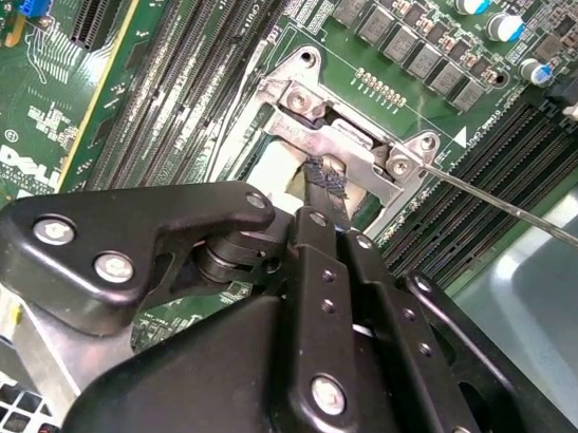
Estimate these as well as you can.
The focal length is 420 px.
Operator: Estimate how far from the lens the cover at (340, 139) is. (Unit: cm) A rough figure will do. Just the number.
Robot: 15
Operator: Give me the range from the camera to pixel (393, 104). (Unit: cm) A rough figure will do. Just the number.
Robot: 16
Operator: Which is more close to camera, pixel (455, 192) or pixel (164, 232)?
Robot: pixel (164, 232)
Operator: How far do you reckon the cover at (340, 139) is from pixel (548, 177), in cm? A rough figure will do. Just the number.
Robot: 9
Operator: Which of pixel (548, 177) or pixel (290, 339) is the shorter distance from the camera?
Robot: pixel (290, 339)
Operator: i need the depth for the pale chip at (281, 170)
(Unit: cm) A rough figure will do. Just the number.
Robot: 16
